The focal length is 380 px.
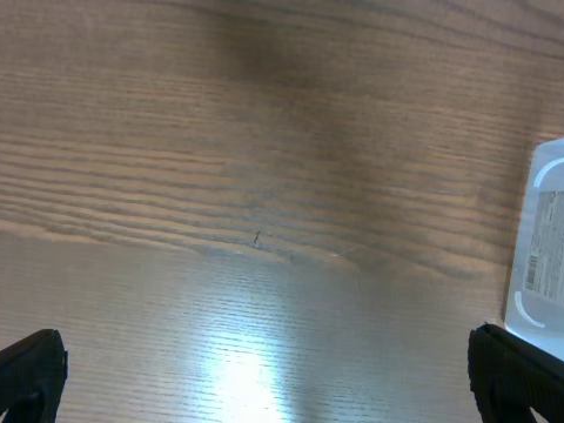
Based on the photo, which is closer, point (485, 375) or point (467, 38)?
point (485, 375)

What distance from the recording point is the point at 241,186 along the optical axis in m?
0.316

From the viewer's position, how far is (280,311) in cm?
32.2

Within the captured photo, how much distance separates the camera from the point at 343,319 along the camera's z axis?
32.4 centimetres

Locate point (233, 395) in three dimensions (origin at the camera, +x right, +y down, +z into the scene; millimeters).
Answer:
(-42, 158, 325)

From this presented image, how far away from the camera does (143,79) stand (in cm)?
30.9

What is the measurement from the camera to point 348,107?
0.314 meters

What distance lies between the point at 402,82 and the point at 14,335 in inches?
15.29

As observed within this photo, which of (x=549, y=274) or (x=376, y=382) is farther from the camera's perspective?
(x=376, y=382)

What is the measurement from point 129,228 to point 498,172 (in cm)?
31.3

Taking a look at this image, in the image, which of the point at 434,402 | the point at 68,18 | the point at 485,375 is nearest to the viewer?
the point at 485,375

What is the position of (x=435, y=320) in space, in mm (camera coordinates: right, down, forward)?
(131, 93, 326)

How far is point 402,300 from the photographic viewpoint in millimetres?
325

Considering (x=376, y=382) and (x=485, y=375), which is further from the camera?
(x=376, y=382)

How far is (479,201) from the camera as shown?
12.66 inches

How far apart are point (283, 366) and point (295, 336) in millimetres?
28

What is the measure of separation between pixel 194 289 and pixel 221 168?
0.104m

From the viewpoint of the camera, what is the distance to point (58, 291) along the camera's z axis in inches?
12.49

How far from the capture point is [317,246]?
0.320 meters

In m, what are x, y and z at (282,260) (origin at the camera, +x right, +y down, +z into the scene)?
(0.000, 0.041, 0.320)

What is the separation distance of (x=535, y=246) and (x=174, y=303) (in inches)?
11.38

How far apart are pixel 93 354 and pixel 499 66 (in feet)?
1.373

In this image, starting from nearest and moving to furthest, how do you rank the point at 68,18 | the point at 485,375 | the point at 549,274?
the point at 485,375 < the point at 549,274 < the point at 68,18
